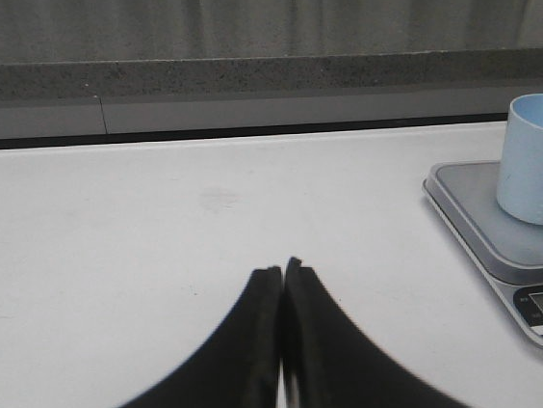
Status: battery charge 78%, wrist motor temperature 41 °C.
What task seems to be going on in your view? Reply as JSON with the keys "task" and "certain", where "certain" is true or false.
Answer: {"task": "possibly weighing a light blue cup or container", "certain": false}
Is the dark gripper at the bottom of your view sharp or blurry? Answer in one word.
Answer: Blurry
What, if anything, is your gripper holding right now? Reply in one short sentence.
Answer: My gripper doesn't appear to be holding anything.
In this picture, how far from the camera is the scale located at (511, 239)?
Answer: Around 0.352 metres
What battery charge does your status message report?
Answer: 78% battery charge
